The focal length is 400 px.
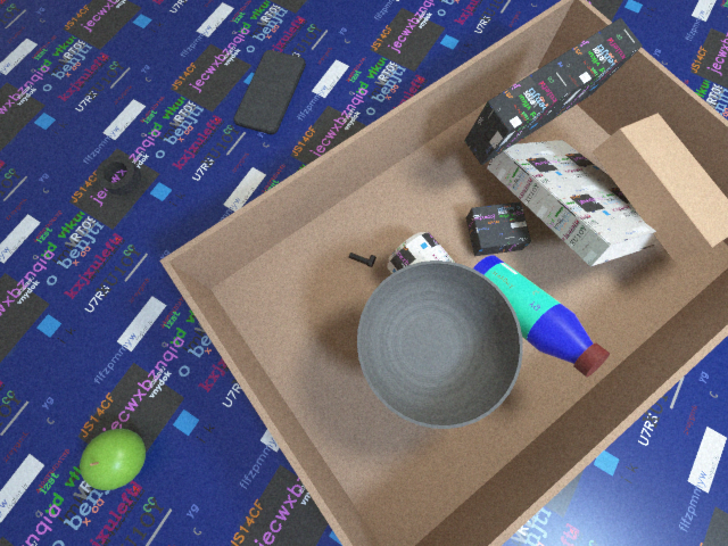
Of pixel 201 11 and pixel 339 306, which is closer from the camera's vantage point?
pixel 339 306

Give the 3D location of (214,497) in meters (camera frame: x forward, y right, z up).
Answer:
(0.462, -0.171, -0.257)

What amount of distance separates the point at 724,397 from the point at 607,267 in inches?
7.88

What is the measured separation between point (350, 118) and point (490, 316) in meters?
0.363

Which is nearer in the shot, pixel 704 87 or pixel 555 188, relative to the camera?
pixel 555 188

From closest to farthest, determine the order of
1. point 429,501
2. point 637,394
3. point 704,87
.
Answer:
point 637,394, point 429,501, point 704,87

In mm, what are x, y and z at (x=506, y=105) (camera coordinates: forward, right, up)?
(408, 144, 169)

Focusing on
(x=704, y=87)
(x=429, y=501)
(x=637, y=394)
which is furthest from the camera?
(x=704, y=87)

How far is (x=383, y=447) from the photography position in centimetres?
47.3

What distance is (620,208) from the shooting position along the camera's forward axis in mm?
460

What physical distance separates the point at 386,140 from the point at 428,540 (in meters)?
0.458

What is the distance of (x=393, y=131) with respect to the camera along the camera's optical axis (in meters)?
0.494

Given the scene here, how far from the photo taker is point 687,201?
1.369 feet

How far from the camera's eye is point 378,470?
467 millimetres

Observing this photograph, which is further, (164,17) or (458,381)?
(164,17)

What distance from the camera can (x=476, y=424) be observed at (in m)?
0.480

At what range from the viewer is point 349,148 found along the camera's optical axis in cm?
46.1

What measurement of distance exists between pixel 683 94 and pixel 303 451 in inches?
23.22

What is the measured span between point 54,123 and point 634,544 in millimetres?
937

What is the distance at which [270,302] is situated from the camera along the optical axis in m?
0.522

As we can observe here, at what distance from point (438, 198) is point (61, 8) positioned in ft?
2.271

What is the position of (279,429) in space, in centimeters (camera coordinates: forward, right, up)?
(37.5, -7.9, -14.5)

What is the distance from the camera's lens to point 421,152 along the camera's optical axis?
1.914 feet
